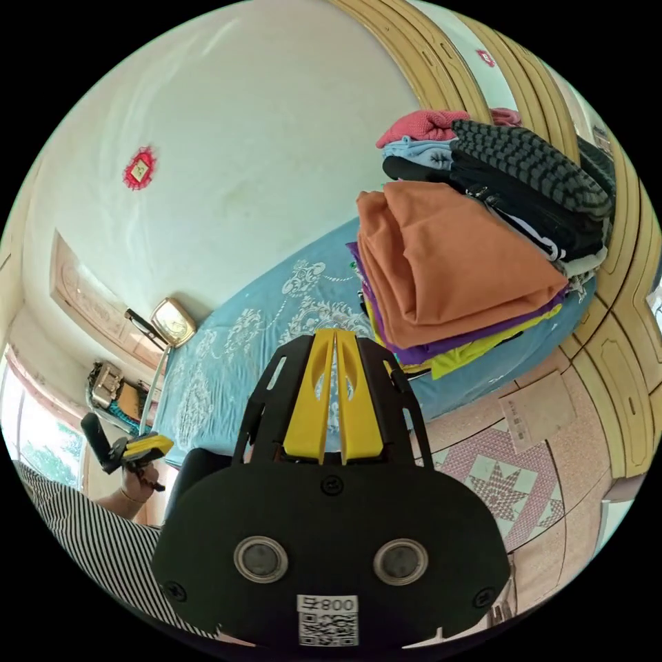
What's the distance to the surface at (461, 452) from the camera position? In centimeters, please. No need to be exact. It's roughly 91cm from the lens.
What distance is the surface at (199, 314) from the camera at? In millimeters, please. 1638mm.
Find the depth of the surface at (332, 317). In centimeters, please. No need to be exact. I'd say 80cm.
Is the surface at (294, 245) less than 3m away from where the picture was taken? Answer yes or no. Yes
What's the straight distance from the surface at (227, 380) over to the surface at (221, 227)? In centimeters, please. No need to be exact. The distance is about 108cm.
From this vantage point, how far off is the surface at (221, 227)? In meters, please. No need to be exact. Depth: 1.13m.
